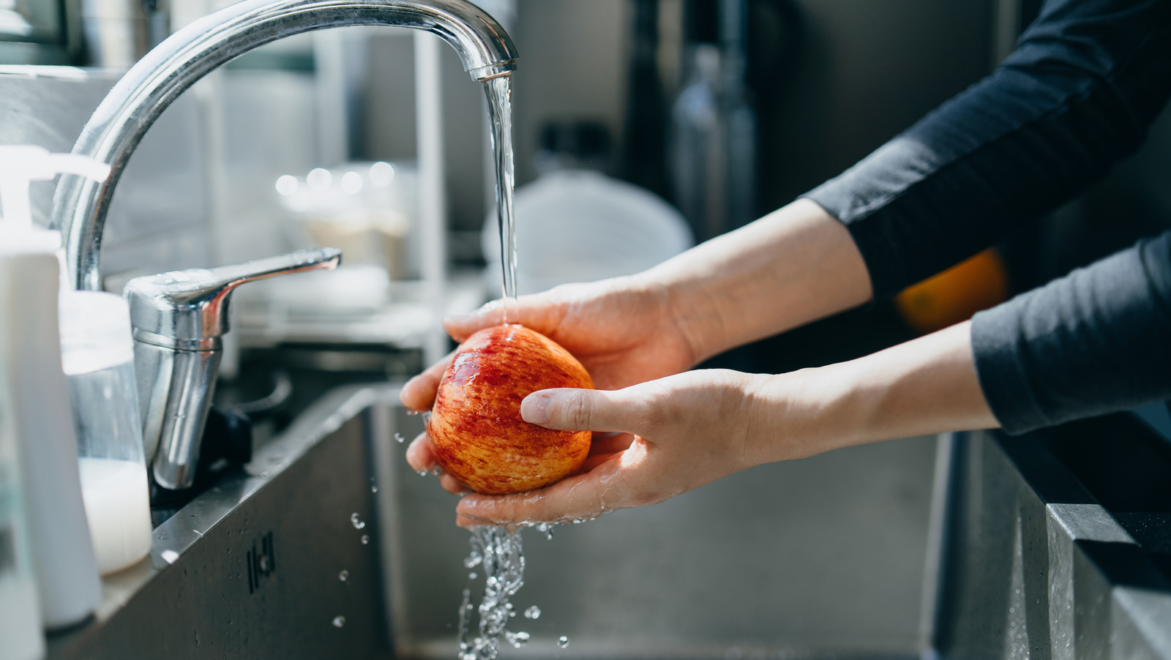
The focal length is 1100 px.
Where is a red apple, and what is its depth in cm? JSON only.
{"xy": [495, 417], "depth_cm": 53.2}
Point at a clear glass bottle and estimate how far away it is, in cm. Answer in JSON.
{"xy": [105, 425], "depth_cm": 46.0}
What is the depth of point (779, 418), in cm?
52.0
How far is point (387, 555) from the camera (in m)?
0.731
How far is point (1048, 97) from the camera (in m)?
0.622
